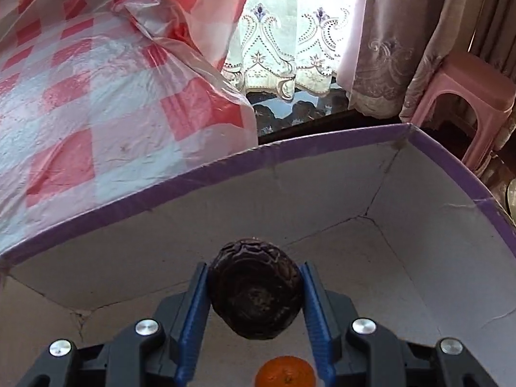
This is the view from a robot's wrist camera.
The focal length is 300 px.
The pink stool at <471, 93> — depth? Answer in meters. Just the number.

0.694

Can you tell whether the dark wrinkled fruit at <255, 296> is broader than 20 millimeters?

yes

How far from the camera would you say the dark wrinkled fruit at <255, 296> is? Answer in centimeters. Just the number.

10.6

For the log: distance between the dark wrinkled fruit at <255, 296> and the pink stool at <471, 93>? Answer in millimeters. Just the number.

949

